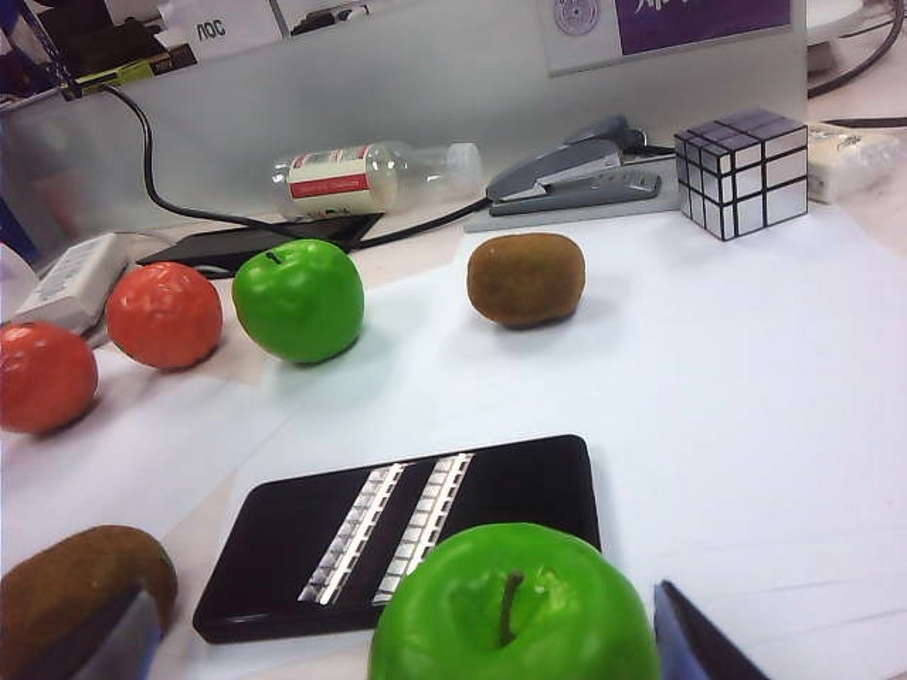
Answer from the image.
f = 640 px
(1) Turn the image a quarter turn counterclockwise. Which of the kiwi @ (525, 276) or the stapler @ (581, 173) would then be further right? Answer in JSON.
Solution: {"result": "the kiwi"}
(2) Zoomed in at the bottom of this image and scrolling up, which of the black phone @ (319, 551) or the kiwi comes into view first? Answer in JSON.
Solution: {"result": "the black phone"}
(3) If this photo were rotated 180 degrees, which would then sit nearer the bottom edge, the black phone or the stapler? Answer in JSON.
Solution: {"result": "the stapler"}
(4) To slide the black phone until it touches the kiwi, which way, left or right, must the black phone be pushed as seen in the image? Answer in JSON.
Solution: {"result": "right"}
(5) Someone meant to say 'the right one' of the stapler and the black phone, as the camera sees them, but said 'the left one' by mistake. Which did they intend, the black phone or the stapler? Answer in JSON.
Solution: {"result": "the stapler"}
